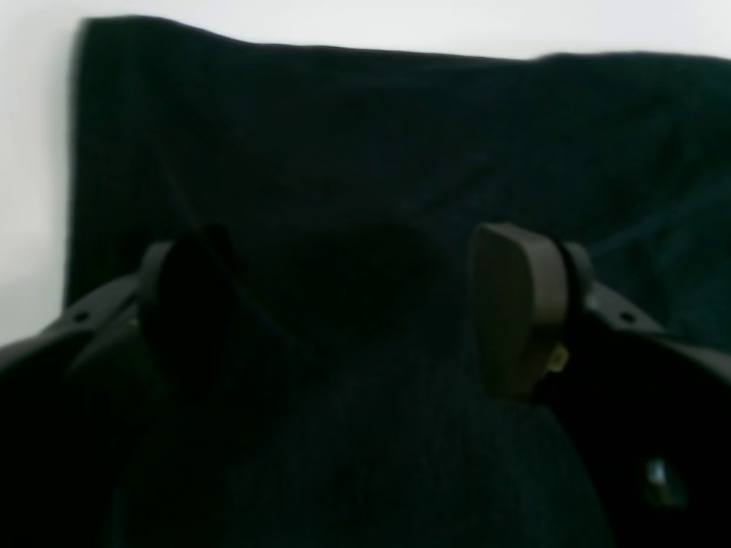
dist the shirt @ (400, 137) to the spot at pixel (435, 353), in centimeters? In the real scene, the shirt @ (400, 137) and the spot at pixel (435, 353) are separated by 7.2 cm, point to point.
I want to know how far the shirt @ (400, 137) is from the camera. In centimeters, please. The distance from the camera to the shirt @ (400, 137) comes out to 13.9 cm.
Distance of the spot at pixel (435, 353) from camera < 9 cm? no
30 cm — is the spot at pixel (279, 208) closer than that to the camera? yes
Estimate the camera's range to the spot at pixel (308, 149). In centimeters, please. The spot at pixel (308, 149) is at a depth of 13.7 cm.
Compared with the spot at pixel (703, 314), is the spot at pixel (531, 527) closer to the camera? yes
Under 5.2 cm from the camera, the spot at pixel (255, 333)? no
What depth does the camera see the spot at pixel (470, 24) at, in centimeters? The range from the camera to the spot at pixel (470, 24) is 15.5 cm.
